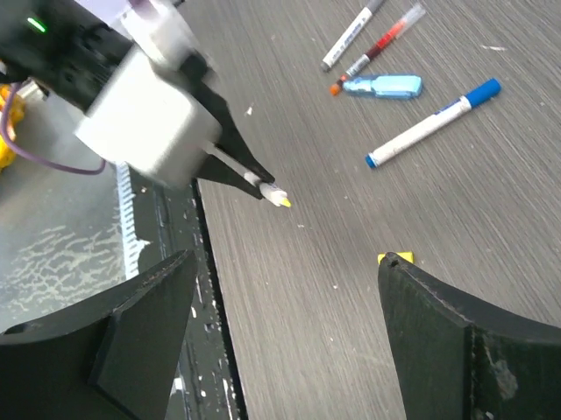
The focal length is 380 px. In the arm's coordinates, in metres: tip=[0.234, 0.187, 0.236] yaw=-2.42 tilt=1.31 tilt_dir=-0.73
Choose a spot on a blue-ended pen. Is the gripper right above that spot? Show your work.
Blue-ended pen: pixel (478, 96)
Where the gripper would land: (386, 326)
Gap right in the picture ≈ 0.112 m
Gap up in the picture ≈ 0.206 m
Picture right, in the arm's axes = (cos(yaw), sin(yaw)) = (cos(-2.42), sin(-2.42)) = (-0.751, -0.661)
Picture up, in the arm's axes = (-sin(yaw), cos(yaw)) = (0.661, -0.751)
Move = gap right * picture right + gap up * picture up = 0.112 * (-0.751, -0.661) + 0.206 * (0.661, -0.751) = (0.052, -0.229) m
Target = tip + move = (0.234, 0.187) + (0.052, -0.229) = (0.286, -0.042) m
Length of the move = sqrt(0.052^2 + (-0.229)^2) = 0.235 m
Lined up (within 0.02 m)? 0.235 >= 0.02, so no
